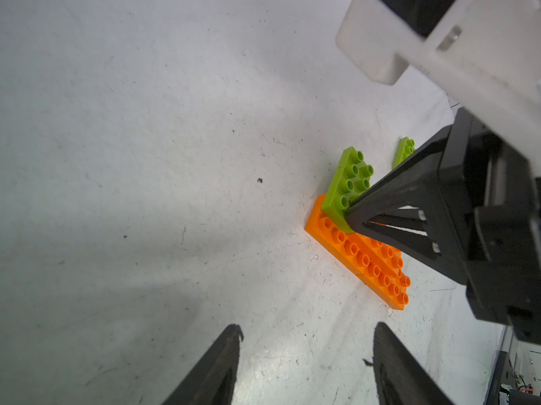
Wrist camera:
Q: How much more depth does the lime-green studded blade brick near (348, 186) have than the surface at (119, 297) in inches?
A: 2.9 inches
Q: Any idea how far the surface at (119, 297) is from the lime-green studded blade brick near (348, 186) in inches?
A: 6.0 inches
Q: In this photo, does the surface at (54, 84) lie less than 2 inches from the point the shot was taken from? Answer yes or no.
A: No
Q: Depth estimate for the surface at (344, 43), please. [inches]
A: 3.5 inches
